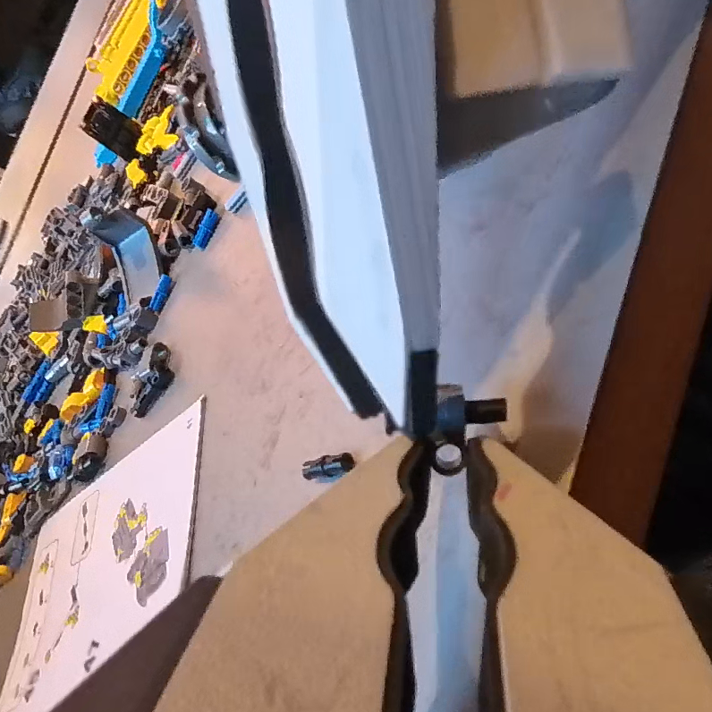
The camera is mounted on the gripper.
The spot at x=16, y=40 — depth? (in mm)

Roughly 2026 millimeters.

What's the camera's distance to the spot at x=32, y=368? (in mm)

Roughly 423 millimeters.

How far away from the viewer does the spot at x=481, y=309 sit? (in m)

Roughly 0.174 meters.

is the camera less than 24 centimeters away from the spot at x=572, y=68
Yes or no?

Yes.

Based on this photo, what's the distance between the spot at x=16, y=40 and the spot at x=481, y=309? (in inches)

Roughly 84.0 inches.

